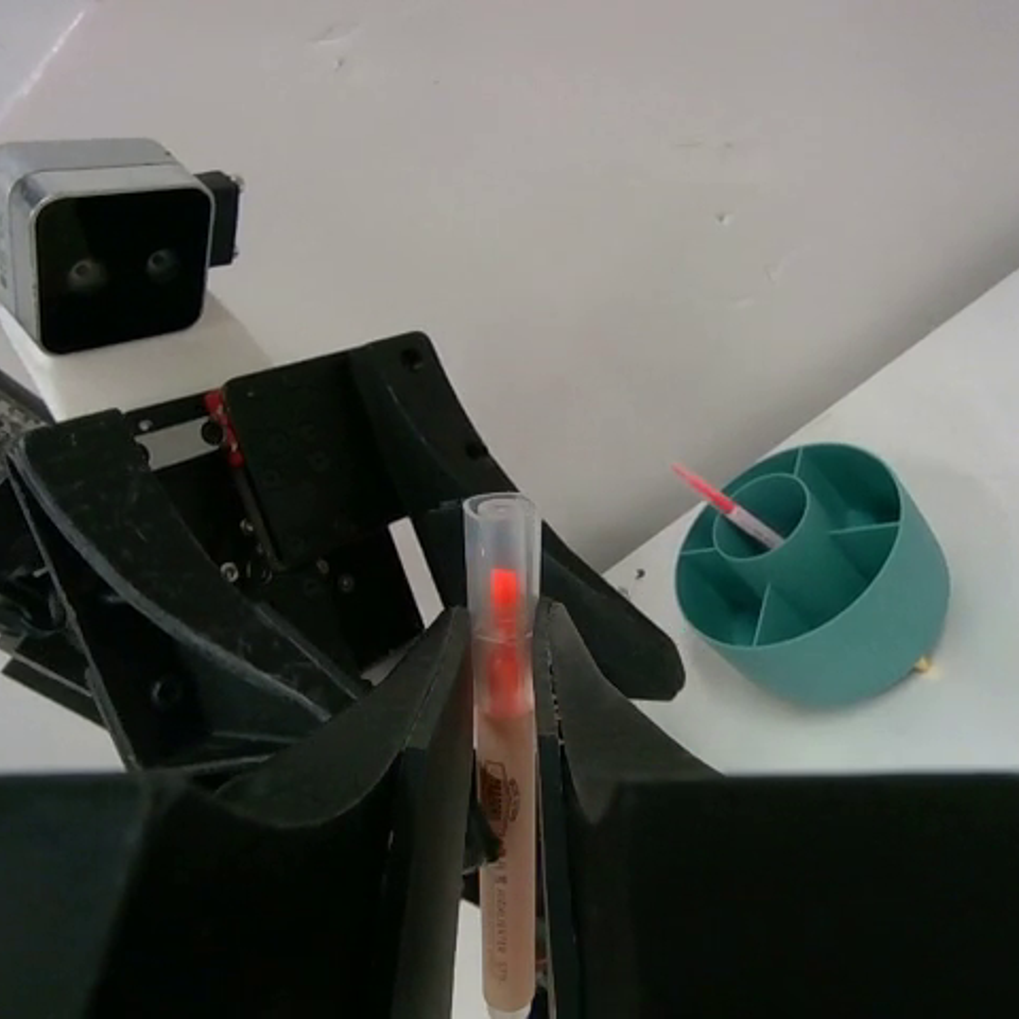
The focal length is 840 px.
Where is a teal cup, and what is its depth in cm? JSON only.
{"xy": [845, 627], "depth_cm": 43.6}
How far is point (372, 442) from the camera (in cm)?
22.9
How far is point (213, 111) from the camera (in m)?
0.55
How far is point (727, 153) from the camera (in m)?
0.60
